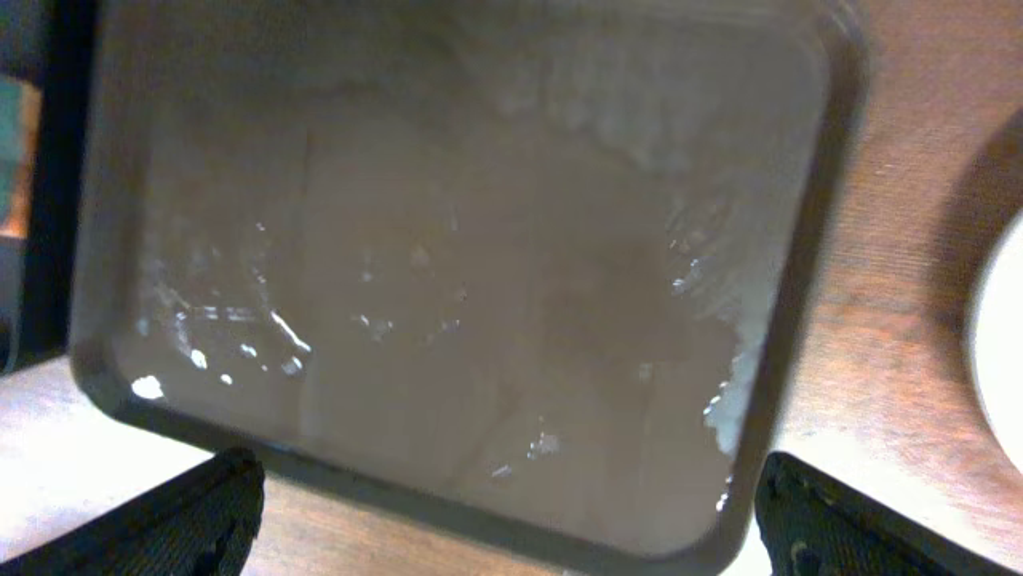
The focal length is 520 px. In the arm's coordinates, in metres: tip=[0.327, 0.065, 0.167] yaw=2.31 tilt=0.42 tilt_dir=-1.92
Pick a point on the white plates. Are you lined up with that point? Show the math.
White plates: pixel (1007, 343)
Spot straight below the gripper: (577, 333)
Error right in the image ≈ 0.189 m
Error up in the image ≈ 0.002 m
Image right, in the arm's axes = (cos(yaw), sin(yaw)) = (cos(2.31), sin(2.31)) = (-0.674, 0.739)
Image up, in the arm's axes = (-sin(yaw), cos(yaw)) = (-0.739, -0.674)
Move = error right × image right + error up × image up = 0.189 × (-0.674, 0.739) + 0.002 × (-0.739, -0.674) = (-0.129, 0.138) m
New position = tip + move = (0.327, 0.065) + (-0.129, 0.138) = (0.198, 0.203) m
Length of the move = √((-0.129)² + 0.138²) = 0.189 m
Lined up (within 0.02 m)? 0.189 ≥ 0.02, so no
